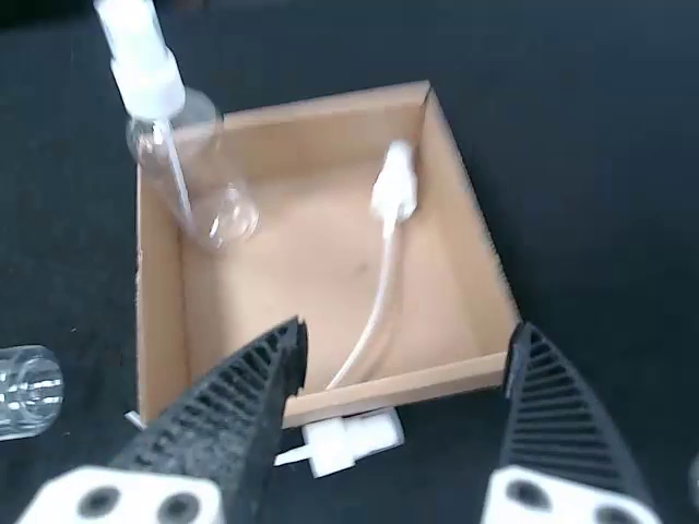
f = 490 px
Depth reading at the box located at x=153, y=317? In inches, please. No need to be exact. Its depth is about 9 inches.
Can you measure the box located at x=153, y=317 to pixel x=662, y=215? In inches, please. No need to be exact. Around 10 inches.
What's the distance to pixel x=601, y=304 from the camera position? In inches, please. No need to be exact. It's 10 inches away.
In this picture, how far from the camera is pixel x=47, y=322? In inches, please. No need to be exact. 10 inches, roughly.
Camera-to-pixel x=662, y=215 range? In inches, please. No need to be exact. It's 10 inches away.
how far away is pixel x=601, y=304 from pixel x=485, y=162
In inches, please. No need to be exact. My estimate is 4 inches.
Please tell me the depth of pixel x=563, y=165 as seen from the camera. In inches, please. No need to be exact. Estimated at 11 inches.
